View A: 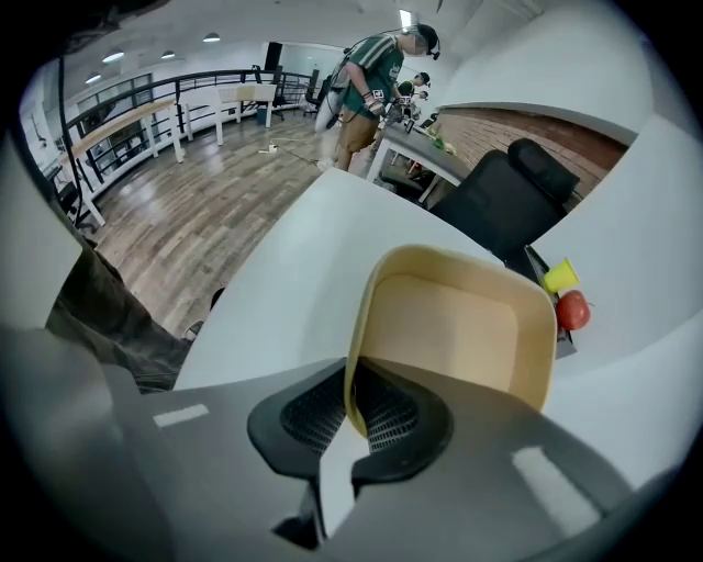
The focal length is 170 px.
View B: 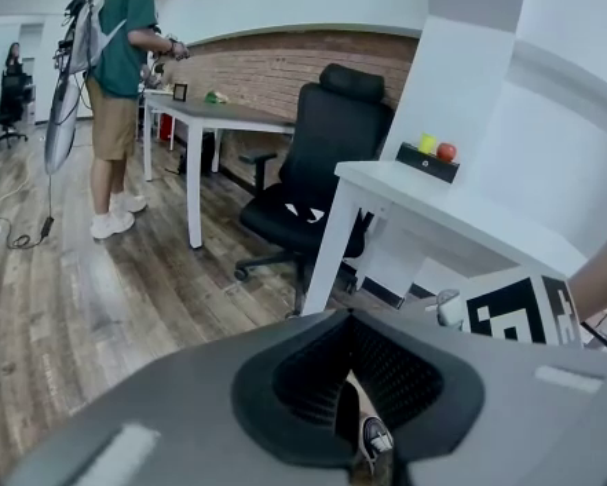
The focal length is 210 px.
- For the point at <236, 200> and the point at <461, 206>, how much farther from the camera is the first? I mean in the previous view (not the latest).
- 46.9 cm
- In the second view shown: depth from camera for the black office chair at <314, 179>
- 108.8 cm
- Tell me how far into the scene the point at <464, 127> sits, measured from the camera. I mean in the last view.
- 61.7 cm
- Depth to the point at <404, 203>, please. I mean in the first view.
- 30.6 cm
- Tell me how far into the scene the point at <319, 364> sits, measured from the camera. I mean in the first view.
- 13.0 cm
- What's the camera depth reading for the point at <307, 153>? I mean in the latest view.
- 104.4 cm
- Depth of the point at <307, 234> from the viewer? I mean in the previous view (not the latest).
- 19.3 cm
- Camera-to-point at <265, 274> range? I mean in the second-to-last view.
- 15.3 cm
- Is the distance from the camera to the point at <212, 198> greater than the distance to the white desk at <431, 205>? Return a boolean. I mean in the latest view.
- true
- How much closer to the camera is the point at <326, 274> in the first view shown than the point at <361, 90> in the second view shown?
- 70.0 cm
